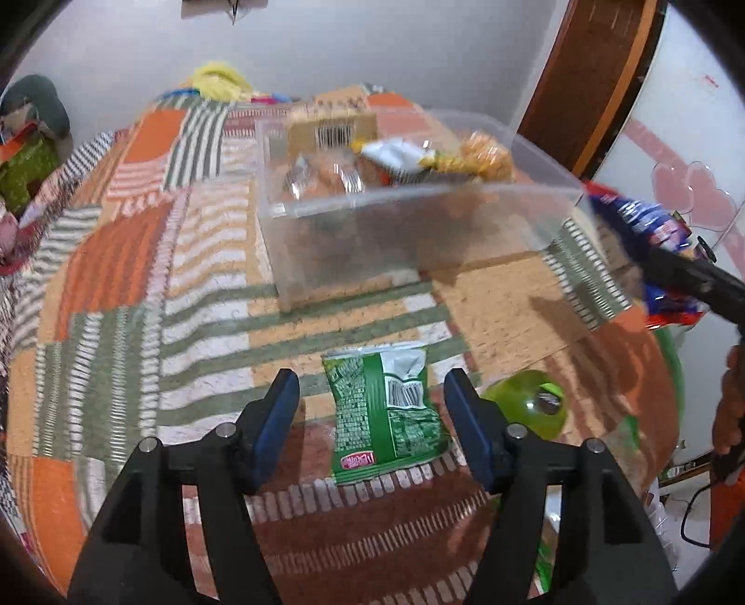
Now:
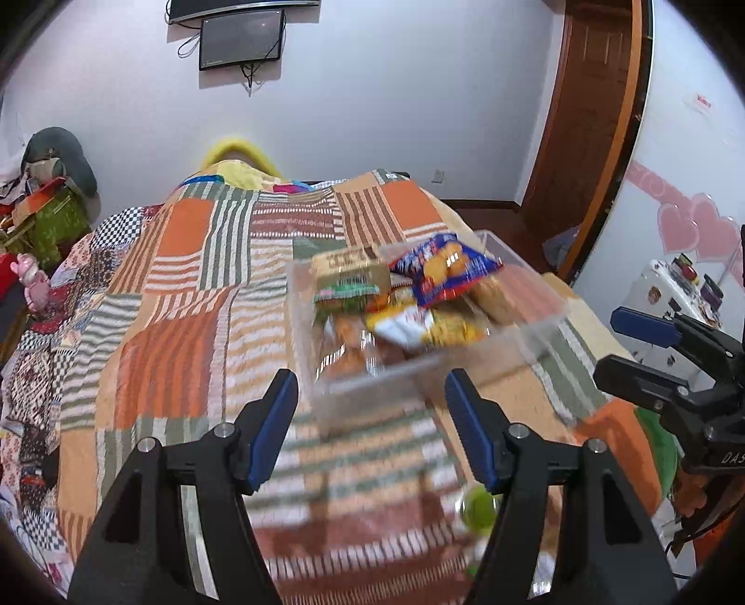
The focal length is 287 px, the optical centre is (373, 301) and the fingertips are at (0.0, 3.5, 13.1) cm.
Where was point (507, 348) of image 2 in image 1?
[515, 223]
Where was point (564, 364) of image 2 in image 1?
[575, 260]
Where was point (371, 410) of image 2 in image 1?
[348, 276]
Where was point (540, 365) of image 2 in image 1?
[550, 255]
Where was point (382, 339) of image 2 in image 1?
[369, 161]
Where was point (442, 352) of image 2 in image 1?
[446, 184]
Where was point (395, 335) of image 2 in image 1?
[386, 158]
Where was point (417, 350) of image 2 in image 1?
[415, 176]
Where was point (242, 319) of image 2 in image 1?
[203, 199]
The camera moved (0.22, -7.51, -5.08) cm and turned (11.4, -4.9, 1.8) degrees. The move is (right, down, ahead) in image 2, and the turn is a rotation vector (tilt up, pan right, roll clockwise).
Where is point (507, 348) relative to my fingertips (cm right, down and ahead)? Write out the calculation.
Same point in image 1: (515, 223)
Lens distortion: too large to triangulate
Estimated depth ≈ 23.5 cm
Right of the camera ≈ 12.0 cm
Down from the camera ≈ 4.2 cm
Offset = (right, down, depth) − fingertips = (12.0, 4.2, 23.5) − (0.0, 3.5, 13.1) = (12.0, 0.7, 10.4) cm
Between the fingers? no
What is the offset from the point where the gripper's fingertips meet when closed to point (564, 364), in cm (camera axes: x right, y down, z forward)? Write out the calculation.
Same point in image 1: (575, 260)
Lens distortion: too large to triangulate
Estimated depth ≈ 27.3 cm
Right of the camera ≈ 22.1 cm
Down from the camera ≈ 7.3 cm
Offset = (right, down, depth) − fingertips = (22.1, 7.3, 27.3) − (0.0, 3.5, 13.1) = (22.1, 3.8, 14.2) cm
Between the fingers? no
